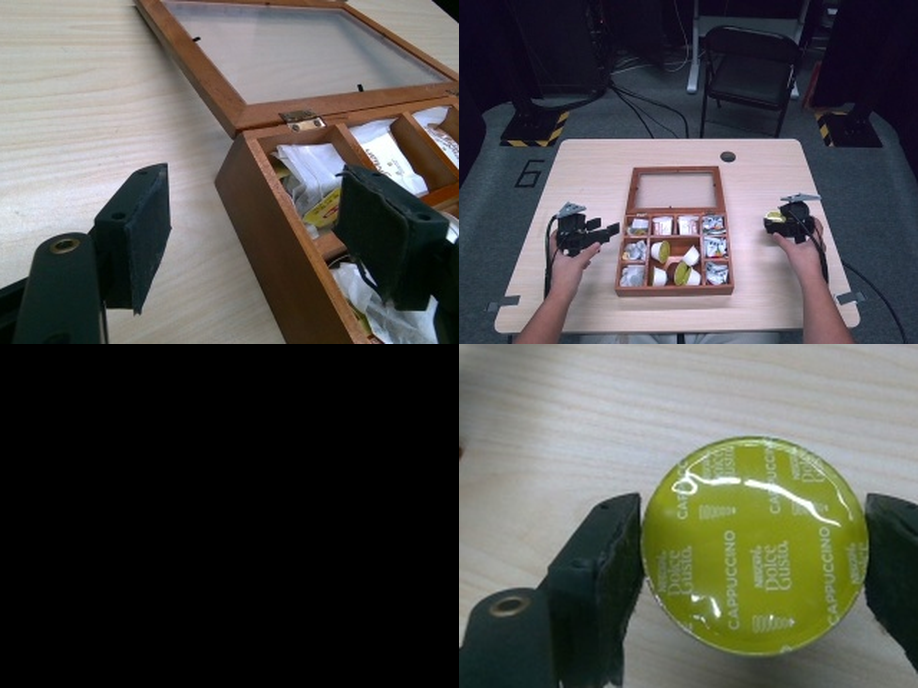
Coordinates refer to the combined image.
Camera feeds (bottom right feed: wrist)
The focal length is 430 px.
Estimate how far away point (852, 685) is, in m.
0.13
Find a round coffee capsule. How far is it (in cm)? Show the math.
Location: (755, 545)
Edges: (642, 546), (867, 546)
Apparent size = 867 - 642 = 225 px
Physical size: about 4.6 cm
Depth = focal length * physical size / apparent size = 430 * 4.6 / 225 = 8.8 cm
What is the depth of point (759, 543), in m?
0.09
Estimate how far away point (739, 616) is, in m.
0.08
